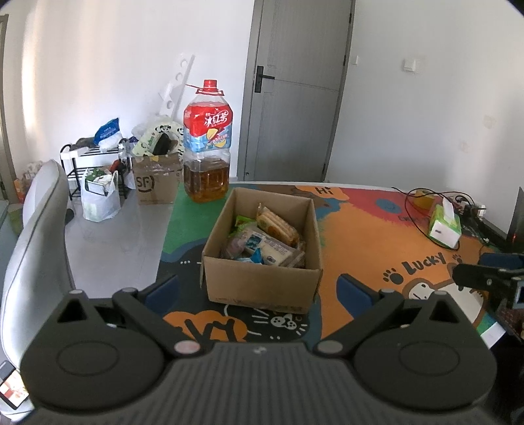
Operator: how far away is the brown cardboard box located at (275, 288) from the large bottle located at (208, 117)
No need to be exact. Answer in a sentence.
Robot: It's about 38 cm.
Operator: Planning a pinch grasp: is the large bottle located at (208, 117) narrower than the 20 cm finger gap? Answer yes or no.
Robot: yes
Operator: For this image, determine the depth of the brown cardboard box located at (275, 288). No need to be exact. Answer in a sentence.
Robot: The camera is 31 cm from the brown cardboard box located at (275, 288).
